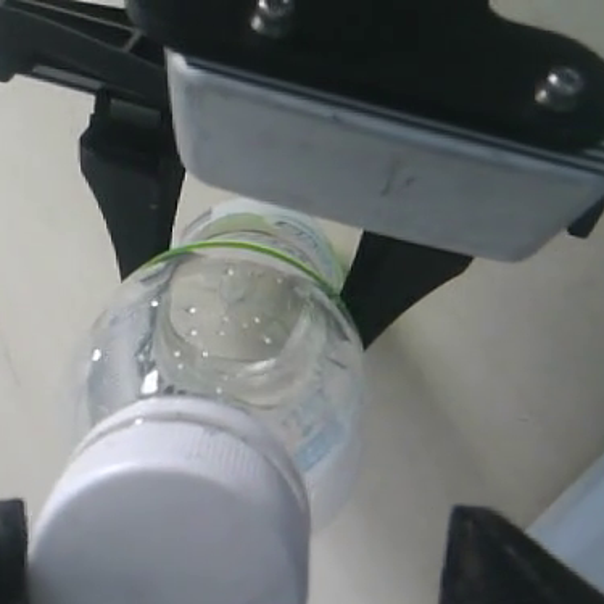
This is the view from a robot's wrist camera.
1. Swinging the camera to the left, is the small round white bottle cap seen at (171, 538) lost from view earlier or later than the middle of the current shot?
later
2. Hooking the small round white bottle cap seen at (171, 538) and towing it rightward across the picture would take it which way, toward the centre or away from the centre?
toward the centre
